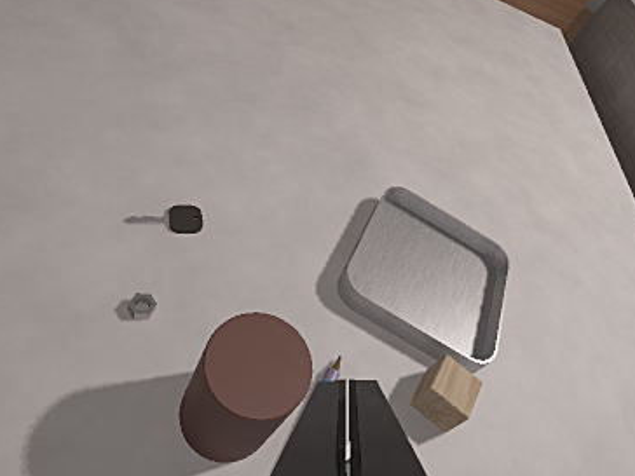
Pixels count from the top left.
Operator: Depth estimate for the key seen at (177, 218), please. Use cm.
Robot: The key seen at (177, 218) appears at a camera distance of 42.5 cm.
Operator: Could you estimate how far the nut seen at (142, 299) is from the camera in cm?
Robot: Relative to the camera, the nut seen at (142, 299) sits at a depth of 37.5 cm.
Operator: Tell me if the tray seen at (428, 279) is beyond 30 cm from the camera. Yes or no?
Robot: Yes.
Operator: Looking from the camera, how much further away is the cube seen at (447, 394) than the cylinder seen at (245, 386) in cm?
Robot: The distance from the camera to the cube seen at (447, 394) minus the distance to the cylinder seen at (245, 386) comes out to 9.5 cm.
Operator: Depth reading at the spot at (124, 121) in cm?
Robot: From the lens, the spot at (124, 121) is about 47.1 cm away.
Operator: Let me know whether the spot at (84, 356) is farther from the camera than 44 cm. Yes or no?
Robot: No.
